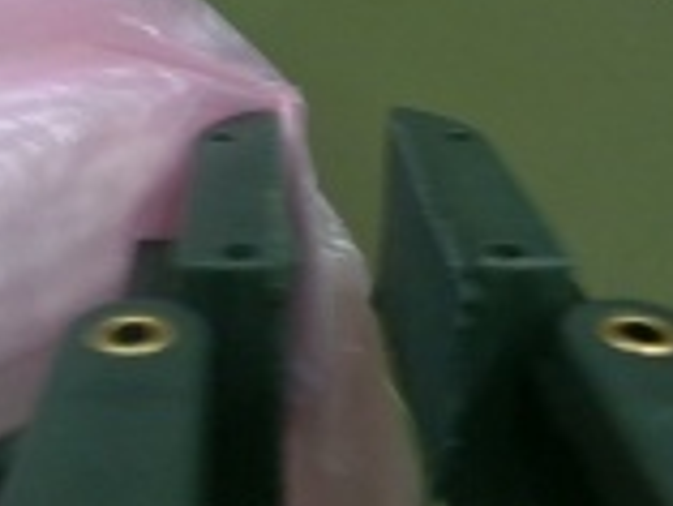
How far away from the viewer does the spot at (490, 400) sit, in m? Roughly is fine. Roughly 0.08 m.
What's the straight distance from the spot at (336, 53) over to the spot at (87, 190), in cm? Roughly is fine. Best guess: 15 cm.
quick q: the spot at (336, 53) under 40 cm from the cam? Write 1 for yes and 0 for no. 1
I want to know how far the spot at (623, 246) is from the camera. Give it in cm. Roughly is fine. 19 cm from the camera.
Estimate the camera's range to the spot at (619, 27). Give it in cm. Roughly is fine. 19 cm.
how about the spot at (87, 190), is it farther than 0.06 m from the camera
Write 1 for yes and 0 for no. 1
